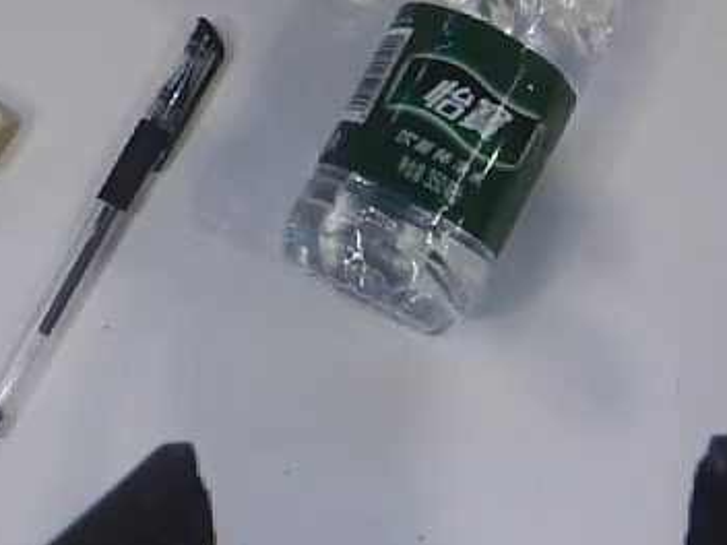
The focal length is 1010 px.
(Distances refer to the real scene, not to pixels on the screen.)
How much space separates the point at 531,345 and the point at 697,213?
0.069 m

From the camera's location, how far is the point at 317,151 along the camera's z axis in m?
0.337

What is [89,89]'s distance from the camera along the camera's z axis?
1.145 feet

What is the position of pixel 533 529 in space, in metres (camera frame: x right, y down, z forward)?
(0.053, 0.080, 0.312)

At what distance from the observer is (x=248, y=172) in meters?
0.339

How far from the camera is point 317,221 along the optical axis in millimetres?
279

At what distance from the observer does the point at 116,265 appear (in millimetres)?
340

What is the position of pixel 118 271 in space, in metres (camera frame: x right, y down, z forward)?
(-0.079, 0.000, 0.339)

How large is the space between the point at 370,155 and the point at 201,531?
6.80 inches

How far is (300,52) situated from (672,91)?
0.408 feet

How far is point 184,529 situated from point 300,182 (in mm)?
234

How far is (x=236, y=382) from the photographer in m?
0.330

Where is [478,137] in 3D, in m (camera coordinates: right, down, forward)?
(0.031, -0.037, 0.273)

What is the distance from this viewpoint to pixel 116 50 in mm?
350

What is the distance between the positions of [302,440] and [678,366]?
121 mm

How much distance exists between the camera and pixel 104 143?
0.346 m

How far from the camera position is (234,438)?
12.89 inches

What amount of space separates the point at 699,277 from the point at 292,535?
0.152m
